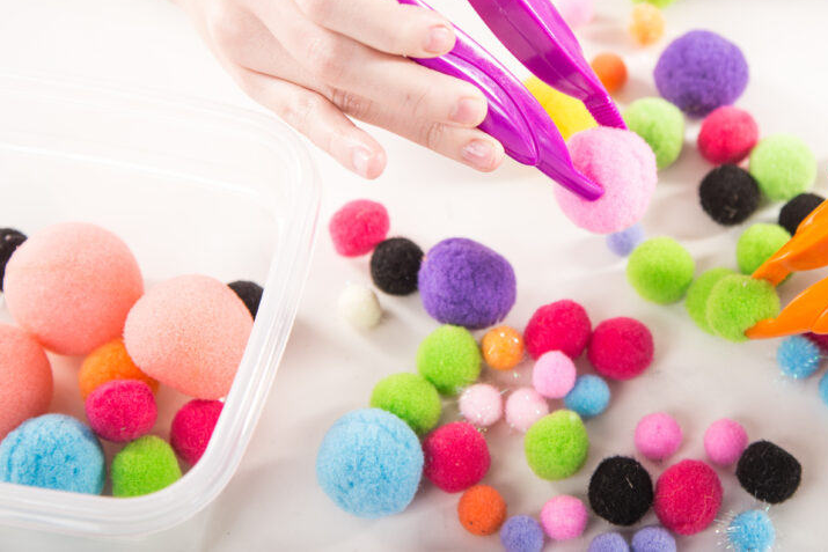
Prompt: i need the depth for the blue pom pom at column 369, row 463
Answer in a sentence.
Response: Relative to the camera, the blue pom pom at column 369, row 463 sits at a depth of 42.5 cm.

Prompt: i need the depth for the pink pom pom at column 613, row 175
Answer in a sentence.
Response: Relative to the camera, the pink pom pom at column 613, row 175 sits at a depth of 43.7 cm.

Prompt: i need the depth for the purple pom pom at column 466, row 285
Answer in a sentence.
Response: Relative to the camera, the purple pom pom at column 466, row 285 sits at a depth of 45.8 cm.

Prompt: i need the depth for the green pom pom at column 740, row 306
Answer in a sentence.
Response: Relative to the camera, the green pom pom at column 740, row 306 sits at a depth of 45.4 cm.

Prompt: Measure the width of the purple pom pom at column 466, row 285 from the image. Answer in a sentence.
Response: A grasp on the purple pom pom at column 466, row 285 requires a jaw opening of about 3.7 cm.

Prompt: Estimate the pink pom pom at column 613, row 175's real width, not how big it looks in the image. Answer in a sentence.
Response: In reality, the pink pom pom at column 613, row 175 is 3.7 cm wide.

